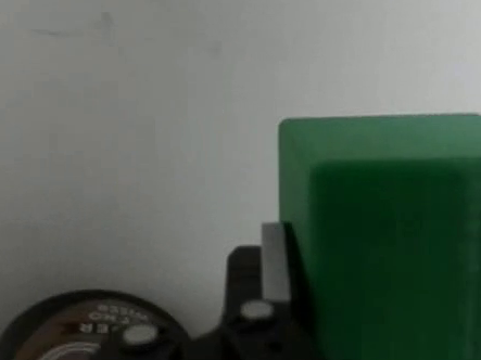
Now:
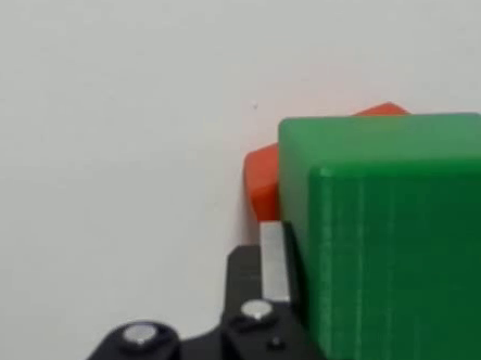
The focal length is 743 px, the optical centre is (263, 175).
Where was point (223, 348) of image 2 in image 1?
on the gripper
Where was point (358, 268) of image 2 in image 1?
moved
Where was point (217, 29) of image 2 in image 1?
out of view
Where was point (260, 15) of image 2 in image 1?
out of view
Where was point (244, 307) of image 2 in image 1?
on the gripper
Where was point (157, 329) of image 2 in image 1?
on the gripper
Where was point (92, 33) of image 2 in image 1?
out of view
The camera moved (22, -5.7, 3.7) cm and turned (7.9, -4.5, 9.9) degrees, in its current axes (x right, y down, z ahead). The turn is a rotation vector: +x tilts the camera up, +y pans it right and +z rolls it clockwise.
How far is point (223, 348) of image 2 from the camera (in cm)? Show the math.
Match in image 1: it moves with the camera, so can't triangulate
Depth by eye ≈ 12.4 cm
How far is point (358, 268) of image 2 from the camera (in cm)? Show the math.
Match in image 1: it moved, so can't triangulate
Depth by eye ≈ 14.3 cm
